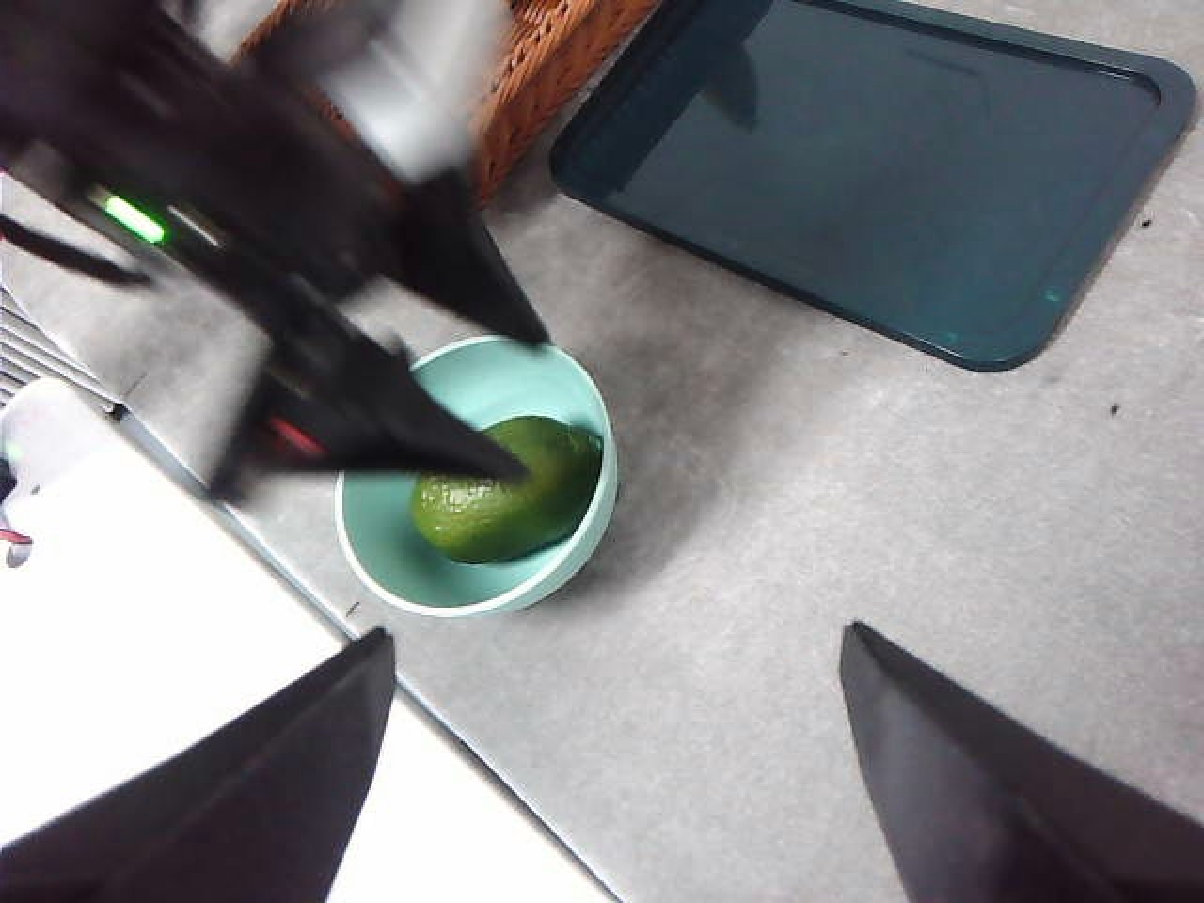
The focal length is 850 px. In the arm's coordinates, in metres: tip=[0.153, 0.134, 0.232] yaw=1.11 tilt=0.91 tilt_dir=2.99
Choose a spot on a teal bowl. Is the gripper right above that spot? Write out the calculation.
Teal bowl: at (486, 380)
Where the gripper would land: (826, 796)
Offset right in the image ≈ -0.126 m
Offset up in the image ≈ 0.170 m
Image right, in the arm's axes = (cos(yaw), sin(yaw)) = (cos(1.11), sin(1.11)) = (0.445, 0.896)
Image up, in the arm's axes = (-sin(yaw), cos(yaw)) = (-0.896, 0.445)
Move = offset right × image right + offset up × image up = -0.126 × (0.445, 0.896) + 0.170 × (-0.896, 0.445) = (-0.208, -0.037) m
Target = tip + move = (0.153, 0.134) + (-0.208, -0.037) = (-0.055, 0.097) m
Distance to move = √((-0.208)² + (-0.037)²) = 0.211 m
Lined up (within 0.02 m)? 0.211 ≥ 0.02, so no
